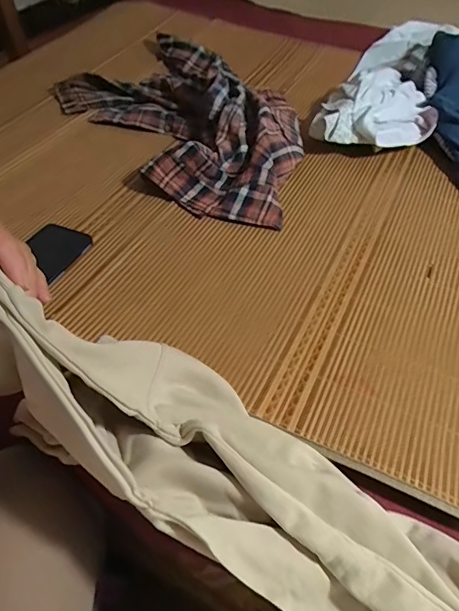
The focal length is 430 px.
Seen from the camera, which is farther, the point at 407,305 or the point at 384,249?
the point at 384,249

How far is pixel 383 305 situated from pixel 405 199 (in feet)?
0.75

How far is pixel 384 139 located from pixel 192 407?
0.56 m

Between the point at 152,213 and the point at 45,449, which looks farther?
the point at 152,213

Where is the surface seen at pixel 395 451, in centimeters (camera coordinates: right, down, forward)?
(15.7, 13.8, 41.0)

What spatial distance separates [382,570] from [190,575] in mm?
254

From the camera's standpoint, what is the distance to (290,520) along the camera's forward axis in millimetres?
329

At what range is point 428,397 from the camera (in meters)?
0.46

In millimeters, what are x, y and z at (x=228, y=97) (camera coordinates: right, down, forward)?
(-2, -344, 715)

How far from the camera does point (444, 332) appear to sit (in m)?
0.52

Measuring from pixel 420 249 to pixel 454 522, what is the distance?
0.37 metres

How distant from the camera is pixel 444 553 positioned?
1.124 feet

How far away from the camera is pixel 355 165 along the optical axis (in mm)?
740

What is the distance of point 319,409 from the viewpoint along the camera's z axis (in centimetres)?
44.1

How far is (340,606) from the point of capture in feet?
1.08

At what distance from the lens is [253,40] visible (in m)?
0.99

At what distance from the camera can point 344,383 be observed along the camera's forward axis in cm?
46.5

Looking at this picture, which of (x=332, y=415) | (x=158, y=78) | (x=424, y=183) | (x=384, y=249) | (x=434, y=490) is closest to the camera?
(x=434, y=490)

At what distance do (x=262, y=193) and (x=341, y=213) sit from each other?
0.425 feet

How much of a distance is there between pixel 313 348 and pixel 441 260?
0.25m

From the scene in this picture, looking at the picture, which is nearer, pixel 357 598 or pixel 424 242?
pixel 357 598

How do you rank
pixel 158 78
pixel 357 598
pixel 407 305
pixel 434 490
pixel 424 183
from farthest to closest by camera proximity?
1. pixel 158 78
2. pixel 424 183
3. pixel 407 305
4. pixel 434 490
5. pixel 357 598

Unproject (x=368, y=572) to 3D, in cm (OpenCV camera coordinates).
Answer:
(10.3, 19.7, 31.9)
